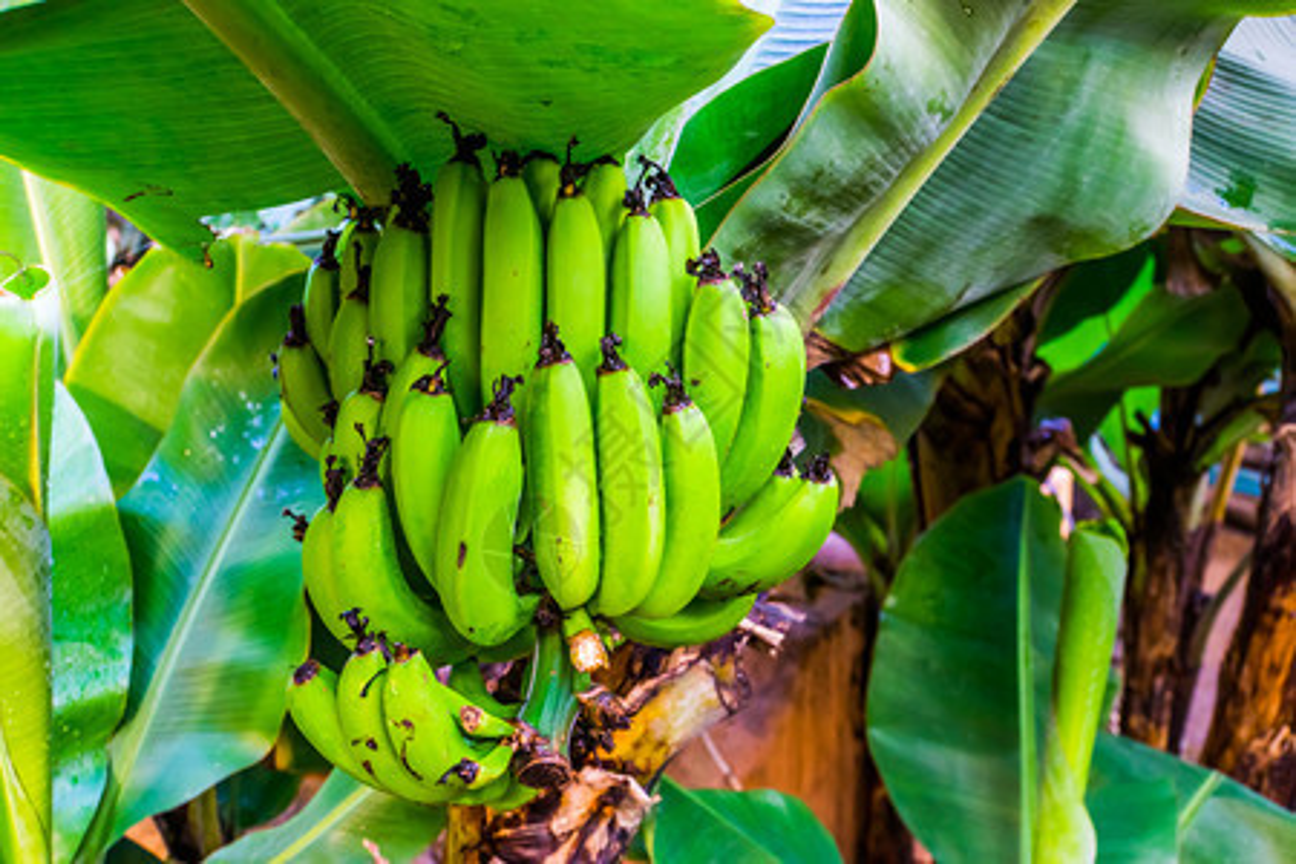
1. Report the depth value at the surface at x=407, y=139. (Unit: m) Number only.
1.16
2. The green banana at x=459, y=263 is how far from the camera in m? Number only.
1.11
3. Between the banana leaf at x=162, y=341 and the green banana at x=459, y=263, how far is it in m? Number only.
0.63
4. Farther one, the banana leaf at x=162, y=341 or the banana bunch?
banana leaf
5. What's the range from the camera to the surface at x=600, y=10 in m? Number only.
0.98
